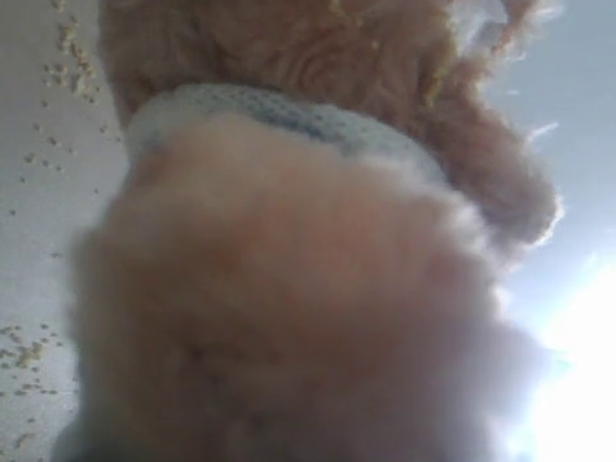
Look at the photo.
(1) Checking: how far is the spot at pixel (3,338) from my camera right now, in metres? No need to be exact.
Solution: Close to 0.19 metres.
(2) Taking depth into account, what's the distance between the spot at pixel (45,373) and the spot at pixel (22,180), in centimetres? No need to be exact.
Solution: That's roughly 7 centimetres.
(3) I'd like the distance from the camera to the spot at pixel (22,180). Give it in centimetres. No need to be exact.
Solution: Its depth is about 19 centimetres.
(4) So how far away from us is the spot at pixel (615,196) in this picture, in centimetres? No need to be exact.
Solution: About 114 centimetres.
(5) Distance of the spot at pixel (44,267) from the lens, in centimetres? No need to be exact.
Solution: 20 centimetres or so.
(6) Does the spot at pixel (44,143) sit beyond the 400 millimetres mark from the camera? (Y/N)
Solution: N.
